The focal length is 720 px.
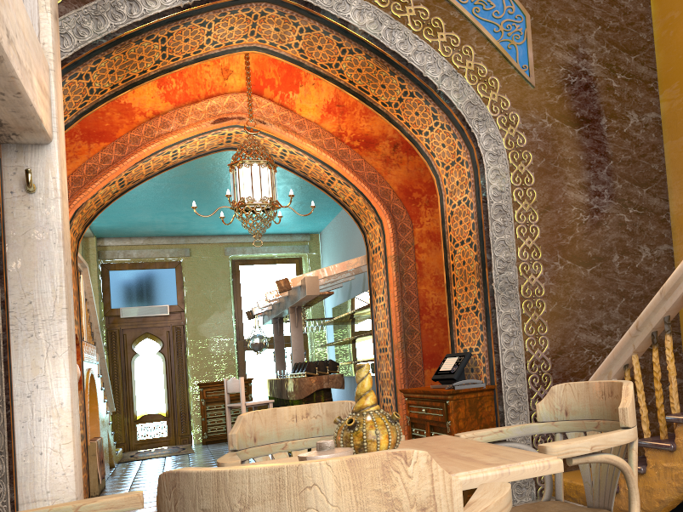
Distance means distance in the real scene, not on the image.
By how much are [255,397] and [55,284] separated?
13385 mm

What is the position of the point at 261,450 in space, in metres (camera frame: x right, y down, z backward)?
(-0.35, 0.91, -3.50)

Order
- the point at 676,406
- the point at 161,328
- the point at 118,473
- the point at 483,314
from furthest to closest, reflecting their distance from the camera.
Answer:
the point at 161,328 > the point at 118,473 > the point at 483,314 > the point at 676,406

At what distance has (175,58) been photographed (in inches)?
274

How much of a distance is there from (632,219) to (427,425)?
2.81 metres

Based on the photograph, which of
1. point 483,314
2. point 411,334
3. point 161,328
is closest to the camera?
point 483,314

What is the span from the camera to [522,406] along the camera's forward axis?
6.11 m

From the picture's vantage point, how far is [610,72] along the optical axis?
6925 millimetres

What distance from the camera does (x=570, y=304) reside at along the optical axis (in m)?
6.45

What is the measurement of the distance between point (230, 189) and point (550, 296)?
7.58 m

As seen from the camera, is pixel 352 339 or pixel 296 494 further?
pixel 352 339

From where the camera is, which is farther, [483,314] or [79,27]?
[483,314]

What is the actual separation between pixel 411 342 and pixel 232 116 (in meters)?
3.49

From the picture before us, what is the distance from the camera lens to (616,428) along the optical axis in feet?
8.98

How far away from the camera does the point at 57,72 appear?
387cm

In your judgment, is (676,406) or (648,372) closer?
(676,406)

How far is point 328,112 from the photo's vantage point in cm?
958

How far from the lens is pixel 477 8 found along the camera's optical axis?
669 centimetres

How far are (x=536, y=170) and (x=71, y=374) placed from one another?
4.40 meters

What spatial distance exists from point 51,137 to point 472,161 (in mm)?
3798

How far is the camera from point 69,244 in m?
3.86

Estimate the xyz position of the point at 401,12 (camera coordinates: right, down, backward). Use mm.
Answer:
(502, -2113, -6552)

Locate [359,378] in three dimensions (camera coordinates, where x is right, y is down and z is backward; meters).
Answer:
(0.06, 0.41, -2.48)
